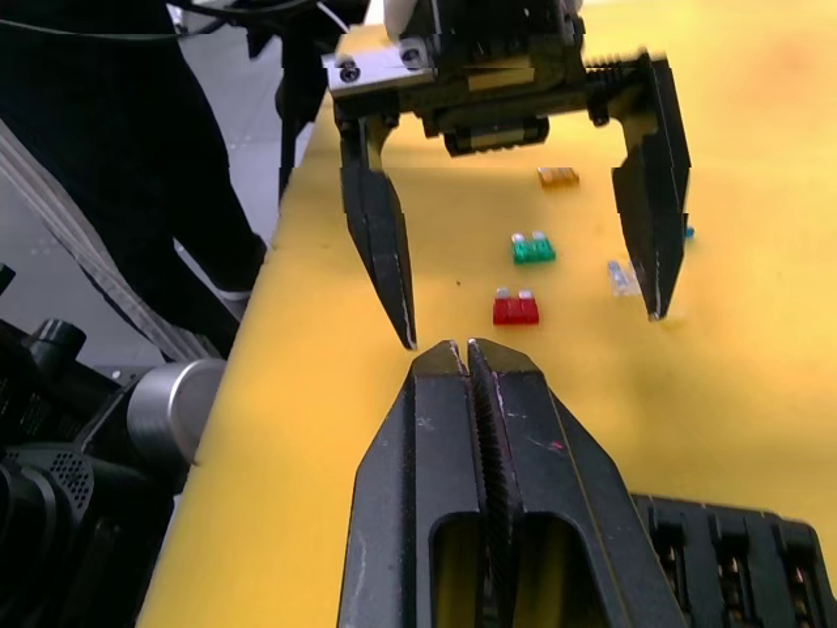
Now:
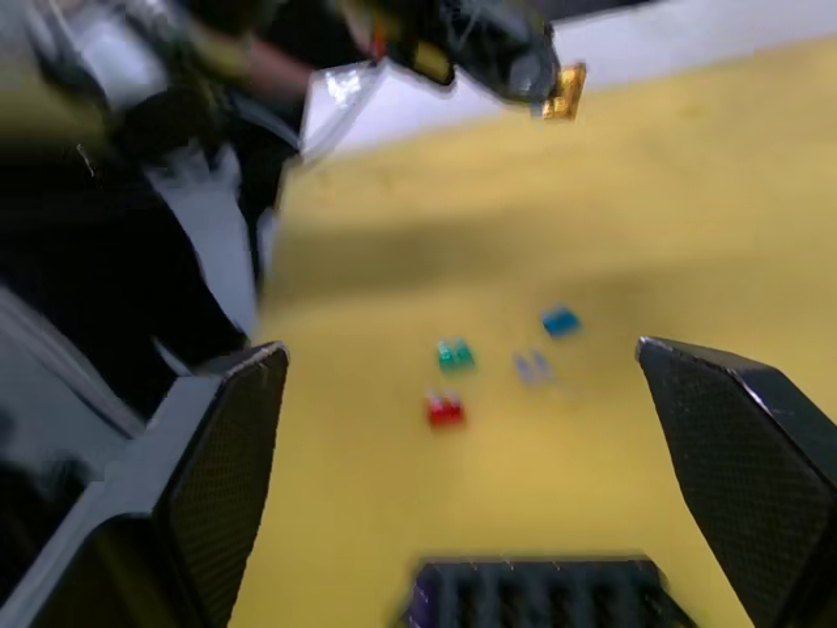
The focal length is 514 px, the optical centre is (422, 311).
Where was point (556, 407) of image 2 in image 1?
[657, 326]
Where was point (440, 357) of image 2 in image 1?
[513, 250]
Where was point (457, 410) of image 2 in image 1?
[530, 311]
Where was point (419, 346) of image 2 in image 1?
[487, 235]
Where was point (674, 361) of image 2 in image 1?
on the gripper
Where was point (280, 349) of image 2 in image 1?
on the gripper
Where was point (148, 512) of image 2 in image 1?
on the gripper
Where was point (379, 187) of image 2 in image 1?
hidden
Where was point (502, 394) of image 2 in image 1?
[588, 302]
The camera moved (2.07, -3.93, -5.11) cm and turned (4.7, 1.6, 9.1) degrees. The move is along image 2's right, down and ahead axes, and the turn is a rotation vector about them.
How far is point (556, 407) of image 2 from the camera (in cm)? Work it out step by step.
In image 1: (657, 326)
Lens distortion: small
Without the rotation = (657, 326) rotated by (-4.7, -1.6, -9.1) degrees = (643, 332)
Shift in x = 643 − 556 = 87 px
Pixels from centre = 643 − 422 = 221 px
Depth = (focal length × move right − pixels from centre × move ahead) / shift = (514 × 2.07 − 221 × (-5.11)) / 87 = (1063.98 − (-1129.31)) / 87 = 2193.29 / 87 = 25.2 cm
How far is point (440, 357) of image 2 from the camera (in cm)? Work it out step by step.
In image 1: (513, 250)
Lens distortion: small
Without the rotation = (513, 250) rotated by (-4.7, -1.6, -9.1) degrees = (490, 280)
Shift in y = 280 − 357 = -77 px
Pixels from centre = 280 − 311 = -31 px
Depth = (focal length × move down − pixels from centre × move ahead) / shift = (514 × (-3.93) − (-31) × (-5.11)) / (-77) = (-2020.02 − 158.41) / (-77) = -2178.43 / (-77) = 28.3 cm
